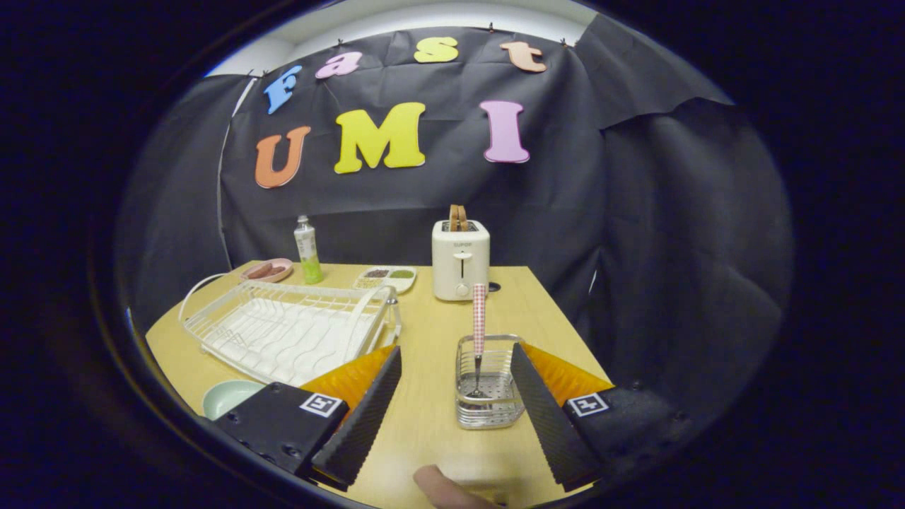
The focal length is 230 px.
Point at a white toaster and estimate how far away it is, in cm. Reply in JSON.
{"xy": [460, 248], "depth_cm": 45.2}
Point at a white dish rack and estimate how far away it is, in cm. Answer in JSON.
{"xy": [284, 331], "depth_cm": 31.2}
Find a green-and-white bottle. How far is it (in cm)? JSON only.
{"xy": [302, 232], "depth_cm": 51.4}
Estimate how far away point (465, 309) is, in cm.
46.0
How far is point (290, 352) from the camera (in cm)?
26.4
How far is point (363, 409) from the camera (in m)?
0.069
